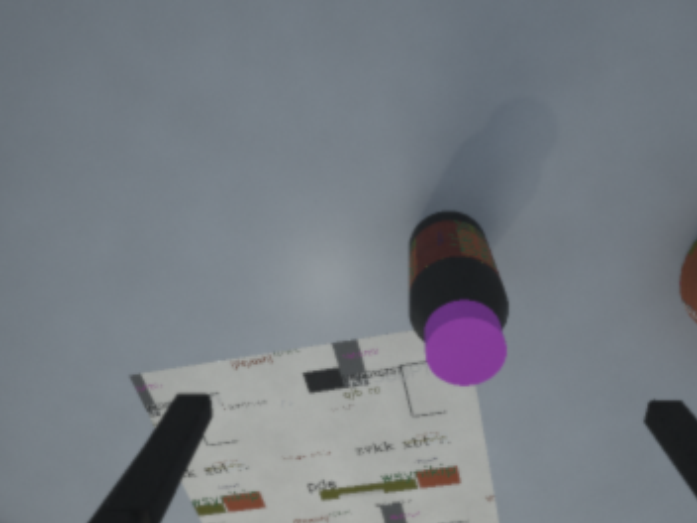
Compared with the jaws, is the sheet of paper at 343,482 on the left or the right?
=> left
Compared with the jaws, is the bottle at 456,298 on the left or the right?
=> right
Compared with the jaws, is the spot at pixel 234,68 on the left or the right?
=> left
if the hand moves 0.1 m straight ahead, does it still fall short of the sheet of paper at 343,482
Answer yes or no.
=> yes
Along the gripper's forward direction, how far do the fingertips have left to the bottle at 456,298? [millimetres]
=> 82 mm
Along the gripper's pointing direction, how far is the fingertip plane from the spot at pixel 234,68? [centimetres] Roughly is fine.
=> 16 cm
